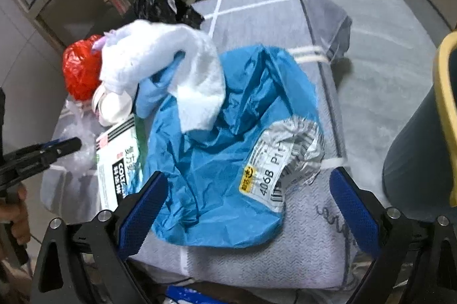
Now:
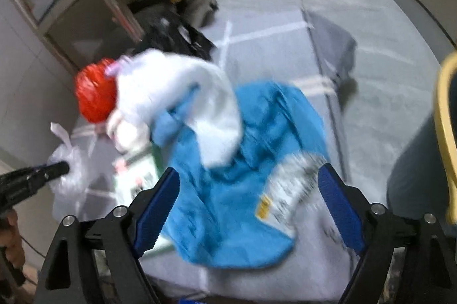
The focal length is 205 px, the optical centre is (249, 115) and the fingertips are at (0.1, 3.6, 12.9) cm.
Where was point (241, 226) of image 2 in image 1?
[222, 200]
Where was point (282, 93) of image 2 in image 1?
[271, 56]
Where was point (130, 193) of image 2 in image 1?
[111, 168]
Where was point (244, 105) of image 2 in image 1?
[231, 71]
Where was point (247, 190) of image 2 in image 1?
[229, 159]
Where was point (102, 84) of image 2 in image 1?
[88, 58]
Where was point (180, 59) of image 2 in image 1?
[166, 26]
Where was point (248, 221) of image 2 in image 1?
[230, 194]
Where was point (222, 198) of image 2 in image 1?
[201, 167]
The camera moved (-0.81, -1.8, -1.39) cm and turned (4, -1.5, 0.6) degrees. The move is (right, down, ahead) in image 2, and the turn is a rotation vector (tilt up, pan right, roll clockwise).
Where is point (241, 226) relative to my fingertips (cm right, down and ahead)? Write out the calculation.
In image 1: (222, 200)
Lens distortion: noticeable, but triangulation still works here
Corrected for the turn = (222, 200) rotated by (-4, 1.5, -0.6) degrees = (228, 217)
Disparity in x = 228 - 241 = -13 px
Pixels from centre = 228 - 249 = -21 px
Depth = (focal length * move right - pixels from centre * move ahead) / disparity = (205 * (-0.81) - (-21) * (-1.39)) / (-13) = (-166.05 - 29.19) / (-13) = -195.24 / (-13) = 15.0 cm
Right of the camera ≈ -0.7 cm
Down from the camera ≈ 9.1 cm
From the fingertips = (right, down, depth) - fingertips = (-0.7, 9.1, 15.0) - (0.1, 3.6, 12.9) = (-0.8, 5.5, 2.1) cm
If I closed now, would that point be between the fingertips? no
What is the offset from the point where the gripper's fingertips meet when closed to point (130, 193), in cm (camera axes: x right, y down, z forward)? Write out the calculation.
In image 1: (111, 168)
Lens distortion: too large to triangulate
Depth ≈ 19.3 cm
Right of the camera ≈ -13.7 cm
Down from the camera ≈ 9.0 cm
From the fingertips = (right, down, depth) - fingertips = (-13.7, 9.0, 19.3) - (0.1, 3.6, 12.9) = (-13.8, 5.4, 6.4) cm
If I closed now, would that point be between the fingertips? no
